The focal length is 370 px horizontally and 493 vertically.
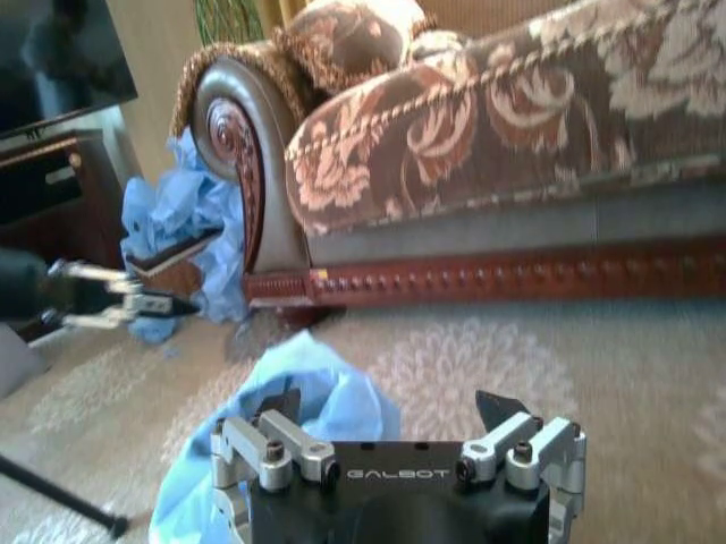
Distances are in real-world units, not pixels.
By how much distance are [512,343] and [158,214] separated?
4.295 feet

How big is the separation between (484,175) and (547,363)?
1.052ft

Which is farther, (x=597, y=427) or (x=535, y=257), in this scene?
(x=535, y=257)

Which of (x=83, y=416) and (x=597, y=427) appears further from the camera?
(x=83, y=416)

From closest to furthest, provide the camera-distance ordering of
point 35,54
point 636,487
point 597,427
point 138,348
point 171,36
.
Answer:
point 636,487
point 597,427
point 138,348
point 35,54
point 171,36

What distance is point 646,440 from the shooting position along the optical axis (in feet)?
1.853

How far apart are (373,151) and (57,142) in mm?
1998

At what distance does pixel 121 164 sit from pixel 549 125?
2.396 metres

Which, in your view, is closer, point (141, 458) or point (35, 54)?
point (141, 458)

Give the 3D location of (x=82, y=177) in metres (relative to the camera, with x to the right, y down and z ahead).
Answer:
(-1.539, -0.412, 1.989)

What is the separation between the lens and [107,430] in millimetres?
1008

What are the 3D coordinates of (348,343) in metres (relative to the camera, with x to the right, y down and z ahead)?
(-0.048, 0.133, 1.013)

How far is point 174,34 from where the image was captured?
92.16 inches

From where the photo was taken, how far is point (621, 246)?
0.679 m

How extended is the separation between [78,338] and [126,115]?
41.35 inches

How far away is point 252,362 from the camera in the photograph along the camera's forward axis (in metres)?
1.074

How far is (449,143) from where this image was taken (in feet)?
2.213

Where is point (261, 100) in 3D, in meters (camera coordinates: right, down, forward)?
(-0.258, -0.328, 0.905)

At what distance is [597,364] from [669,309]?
0.204m

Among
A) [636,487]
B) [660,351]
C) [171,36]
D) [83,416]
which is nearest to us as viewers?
[636,487]

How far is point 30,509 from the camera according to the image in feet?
2.749

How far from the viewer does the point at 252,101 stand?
0.914 meters

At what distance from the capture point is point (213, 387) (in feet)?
3.383
